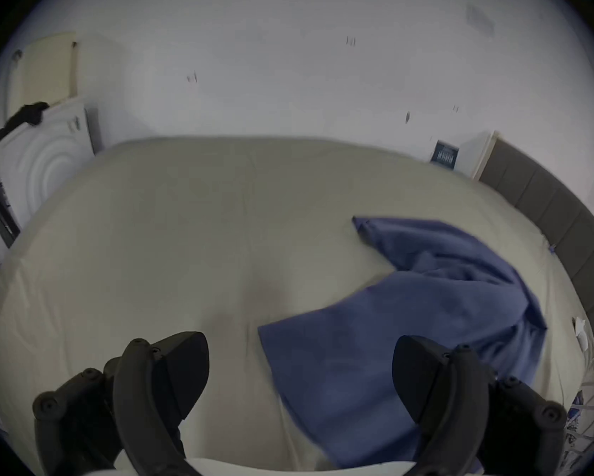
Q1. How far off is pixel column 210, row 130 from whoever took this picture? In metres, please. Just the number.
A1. 0.773

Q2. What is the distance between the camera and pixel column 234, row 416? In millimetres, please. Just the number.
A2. 118

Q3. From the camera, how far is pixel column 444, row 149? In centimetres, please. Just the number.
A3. 83.8

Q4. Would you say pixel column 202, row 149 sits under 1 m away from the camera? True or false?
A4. True

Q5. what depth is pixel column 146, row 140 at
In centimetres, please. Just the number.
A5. 68.2

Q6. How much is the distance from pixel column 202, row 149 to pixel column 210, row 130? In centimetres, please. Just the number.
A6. 29.8

